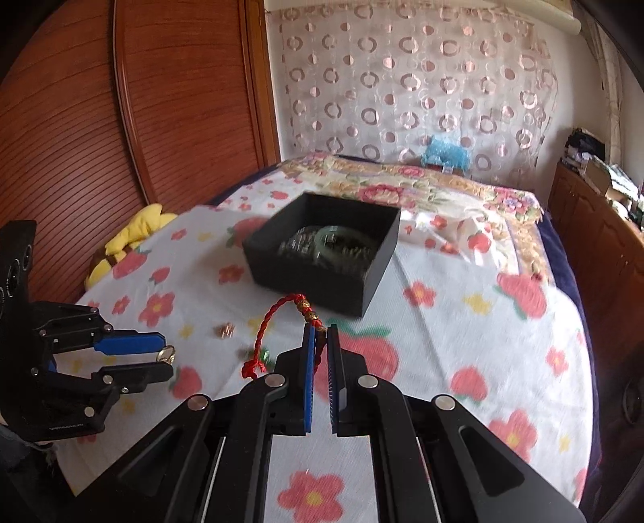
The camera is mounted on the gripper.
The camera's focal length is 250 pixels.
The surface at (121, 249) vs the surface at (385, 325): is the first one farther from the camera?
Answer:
yes
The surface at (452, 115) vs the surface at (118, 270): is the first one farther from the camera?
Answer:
yes
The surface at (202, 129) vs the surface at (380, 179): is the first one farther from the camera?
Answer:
no
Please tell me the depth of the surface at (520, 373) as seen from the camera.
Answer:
6.1 in
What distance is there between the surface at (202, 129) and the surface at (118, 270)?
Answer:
33.1 in
